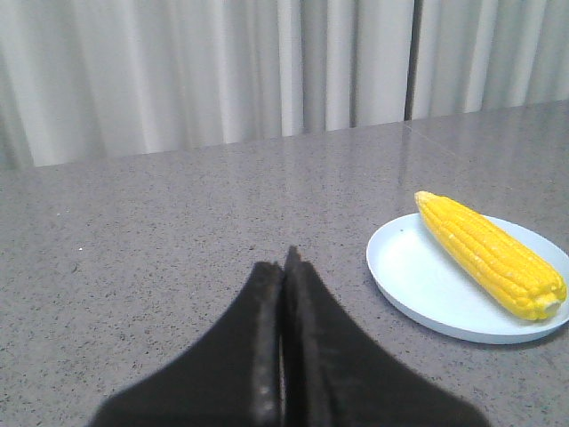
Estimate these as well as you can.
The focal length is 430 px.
Looking through the camera, the spot at pixel column 168, row 210 is about fifty-six centimetres away.
Judging by eye, the spot at pixel column 254, row 263 is forty-four centimetres from the camera.
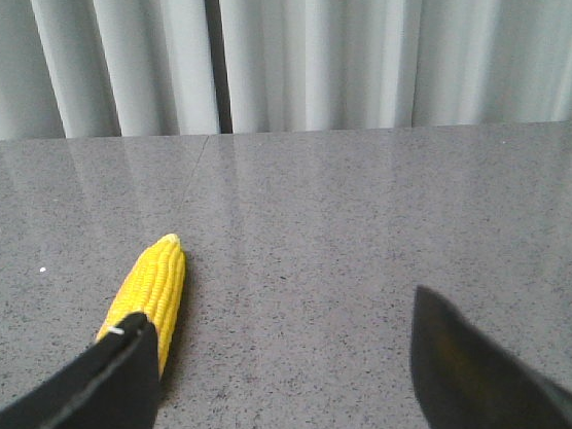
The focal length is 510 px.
Looking through the camera, the spot at pixel column 374, row 158 is about sixty-seven centimetres away.
Judging by eye, the spot at pixel column 40, row 164 is seventy centimetres from the camera.
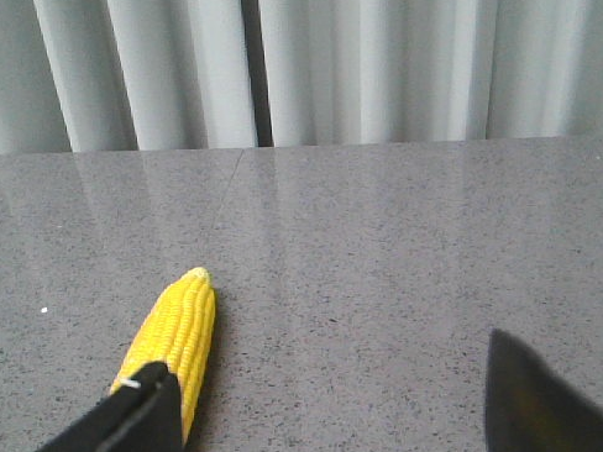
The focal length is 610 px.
Looking through the camera, the spot at pixel column 434, row 30 is about seventy-two centimetres away.
Judging by eye, the spot at pixel column 11, row 211 is sixty-six centimetres from the camera.
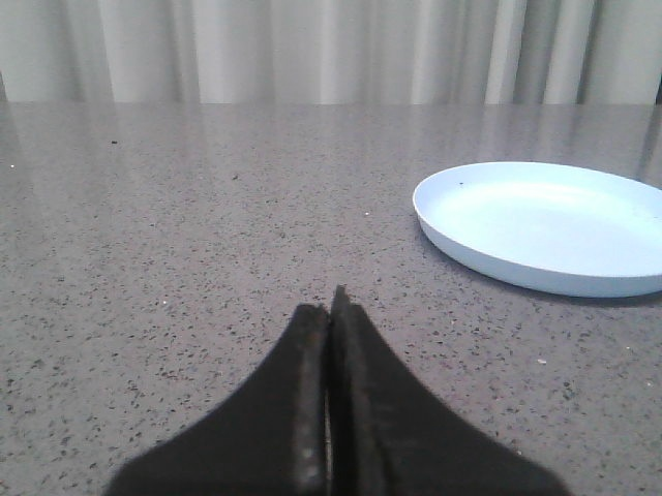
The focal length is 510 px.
Looking through the camera, the spot at pixel column 332, row 389 is about ten centimetres away.
Judging by eye, the spot at pixel column 119, row 378 is twenty-two centimetres from the camera.
